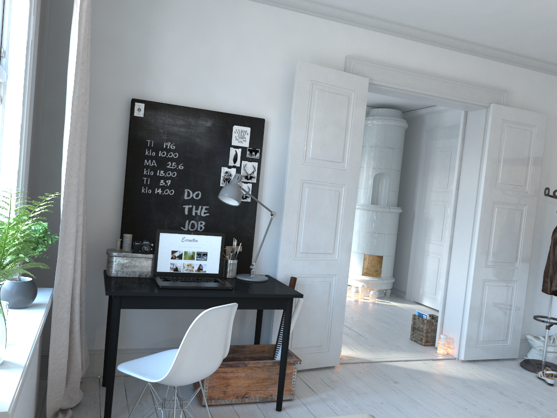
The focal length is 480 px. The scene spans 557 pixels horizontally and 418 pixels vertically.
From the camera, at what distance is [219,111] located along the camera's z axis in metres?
3.50

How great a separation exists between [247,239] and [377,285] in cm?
380

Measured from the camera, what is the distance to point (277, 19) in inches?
142

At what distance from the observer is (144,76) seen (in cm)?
330

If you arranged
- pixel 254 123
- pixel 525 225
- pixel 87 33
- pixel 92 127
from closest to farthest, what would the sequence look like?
pixel 87 33 → pixel 92 127 → pixel 254 123 → pixel 525 225

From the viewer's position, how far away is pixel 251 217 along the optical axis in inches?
141

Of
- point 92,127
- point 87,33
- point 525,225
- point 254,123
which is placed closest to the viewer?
point 87,33

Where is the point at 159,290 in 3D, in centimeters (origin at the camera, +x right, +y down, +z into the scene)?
(-67, 41, 271)

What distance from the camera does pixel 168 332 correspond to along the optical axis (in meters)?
3.50

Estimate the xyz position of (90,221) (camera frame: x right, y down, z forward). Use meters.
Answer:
(-1.27, 0.02, 3.25)

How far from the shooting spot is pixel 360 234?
6.98m

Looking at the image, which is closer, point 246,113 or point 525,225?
point 246,113

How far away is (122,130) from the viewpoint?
129 inches

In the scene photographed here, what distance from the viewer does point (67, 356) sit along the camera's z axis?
2.55m

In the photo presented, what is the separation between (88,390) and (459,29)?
150 inches

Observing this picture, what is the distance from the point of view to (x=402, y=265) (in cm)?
737

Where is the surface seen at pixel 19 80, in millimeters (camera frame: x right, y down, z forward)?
(-1211, -642, 2253)

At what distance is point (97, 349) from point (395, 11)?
3274 millimetres

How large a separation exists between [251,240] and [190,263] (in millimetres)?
620

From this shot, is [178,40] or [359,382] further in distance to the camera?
[359,382]

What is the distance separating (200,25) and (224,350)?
226 cm

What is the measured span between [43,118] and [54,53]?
0.43 meters

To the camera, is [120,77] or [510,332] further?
[510,332]
